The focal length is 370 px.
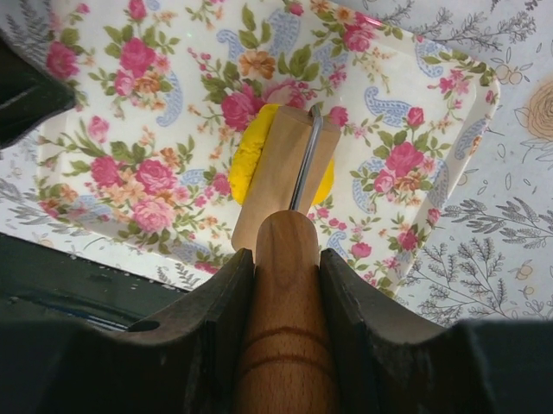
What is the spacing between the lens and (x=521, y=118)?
0.26 metres

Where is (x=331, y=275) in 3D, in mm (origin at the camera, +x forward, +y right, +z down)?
(110, 16, 20)

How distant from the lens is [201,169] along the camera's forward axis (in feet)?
0.95

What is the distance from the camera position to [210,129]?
27.7cm

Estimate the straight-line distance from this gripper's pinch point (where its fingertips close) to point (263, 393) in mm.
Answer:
68

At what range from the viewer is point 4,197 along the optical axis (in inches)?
12.61

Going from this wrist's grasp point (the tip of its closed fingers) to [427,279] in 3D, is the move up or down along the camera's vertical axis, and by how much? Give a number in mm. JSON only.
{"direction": "down", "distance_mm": 40}

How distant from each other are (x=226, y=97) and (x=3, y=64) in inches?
5.15

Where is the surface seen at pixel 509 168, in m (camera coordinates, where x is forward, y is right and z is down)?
(0.268, 0.172, -0.028)

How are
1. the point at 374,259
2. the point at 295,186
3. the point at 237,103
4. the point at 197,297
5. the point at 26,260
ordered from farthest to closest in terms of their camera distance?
the point at 26,260
the point at 374,259
the point at 237,103
the point at 295,186
the point at 197,297

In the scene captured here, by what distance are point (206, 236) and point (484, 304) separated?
0.24 meters

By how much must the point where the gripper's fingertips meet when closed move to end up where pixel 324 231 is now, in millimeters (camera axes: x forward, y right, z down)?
(148, 34, 0)

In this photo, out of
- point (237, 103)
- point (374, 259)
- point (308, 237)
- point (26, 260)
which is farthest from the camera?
point (26, 260)

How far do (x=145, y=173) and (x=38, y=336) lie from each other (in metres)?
0.28

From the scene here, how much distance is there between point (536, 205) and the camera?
27.5cm

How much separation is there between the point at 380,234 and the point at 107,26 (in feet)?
0.82

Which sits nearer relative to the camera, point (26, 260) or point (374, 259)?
point (374, 259)

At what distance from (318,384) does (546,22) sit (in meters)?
0.27

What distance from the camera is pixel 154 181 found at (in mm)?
298

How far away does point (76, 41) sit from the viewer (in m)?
0.27

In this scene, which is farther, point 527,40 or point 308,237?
point 527,40

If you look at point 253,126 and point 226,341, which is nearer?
point 226,341

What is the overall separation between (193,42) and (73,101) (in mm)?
101

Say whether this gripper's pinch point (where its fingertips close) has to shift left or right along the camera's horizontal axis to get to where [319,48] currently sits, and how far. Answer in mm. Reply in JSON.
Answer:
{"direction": "right", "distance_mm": 25}

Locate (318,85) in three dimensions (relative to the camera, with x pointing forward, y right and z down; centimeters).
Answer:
(25.8, 2.9, -8.4)

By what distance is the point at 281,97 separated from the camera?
0.26m

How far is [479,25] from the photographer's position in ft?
0.78
